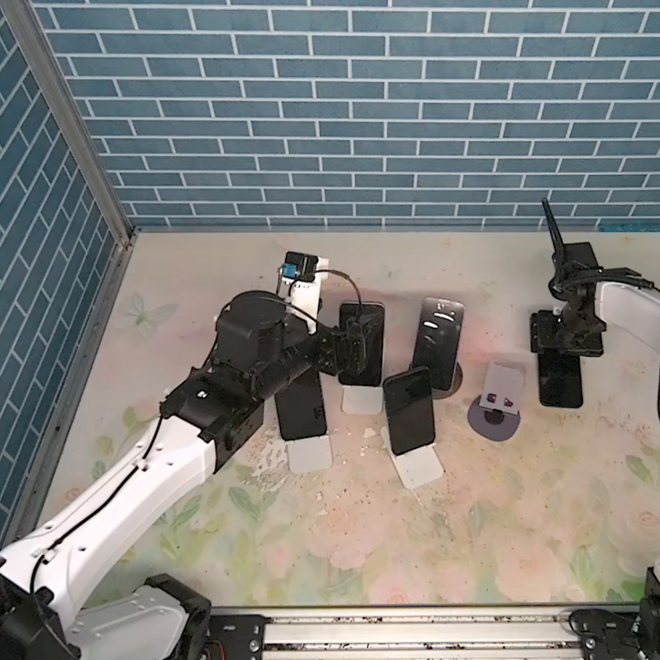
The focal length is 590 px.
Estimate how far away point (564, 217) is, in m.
1.269
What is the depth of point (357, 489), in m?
0.892
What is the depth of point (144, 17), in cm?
92.9
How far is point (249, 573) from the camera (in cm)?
81.3
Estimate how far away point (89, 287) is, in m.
1.157
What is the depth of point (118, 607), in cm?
57.0
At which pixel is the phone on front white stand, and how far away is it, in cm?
(412, 424), 90.1 cm
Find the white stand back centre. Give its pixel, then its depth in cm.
(365, 400), 98.0 cm
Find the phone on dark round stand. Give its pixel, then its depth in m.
(439, 337), 0.953 m
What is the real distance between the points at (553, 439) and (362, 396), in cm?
31.9
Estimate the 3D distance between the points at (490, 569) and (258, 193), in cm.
81.7
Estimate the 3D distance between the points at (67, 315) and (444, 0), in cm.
85.1
